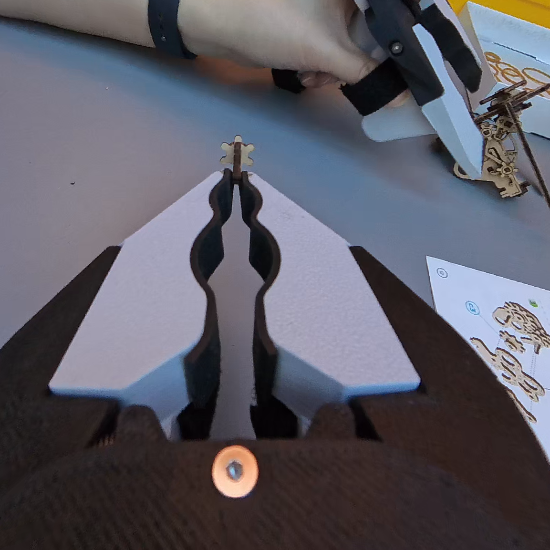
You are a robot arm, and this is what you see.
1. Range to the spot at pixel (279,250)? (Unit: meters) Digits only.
0.095
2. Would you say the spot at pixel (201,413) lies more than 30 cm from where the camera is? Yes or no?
No.
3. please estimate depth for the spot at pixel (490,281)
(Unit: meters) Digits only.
0.246
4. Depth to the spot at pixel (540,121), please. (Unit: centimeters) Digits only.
34.3
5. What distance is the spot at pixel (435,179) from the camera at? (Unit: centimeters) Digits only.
28.2
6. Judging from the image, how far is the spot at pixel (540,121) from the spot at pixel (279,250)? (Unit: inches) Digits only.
14.4
